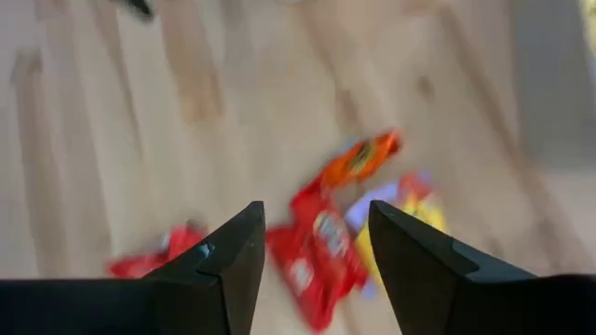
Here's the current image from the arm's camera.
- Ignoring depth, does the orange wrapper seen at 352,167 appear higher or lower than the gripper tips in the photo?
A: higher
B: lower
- A
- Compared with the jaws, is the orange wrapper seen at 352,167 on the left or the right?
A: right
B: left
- A
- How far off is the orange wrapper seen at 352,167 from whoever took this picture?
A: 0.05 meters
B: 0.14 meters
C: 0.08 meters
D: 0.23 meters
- D
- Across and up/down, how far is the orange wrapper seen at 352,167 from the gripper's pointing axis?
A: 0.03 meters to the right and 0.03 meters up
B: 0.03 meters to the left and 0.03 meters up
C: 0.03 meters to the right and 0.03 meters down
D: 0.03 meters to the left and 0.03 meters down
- C
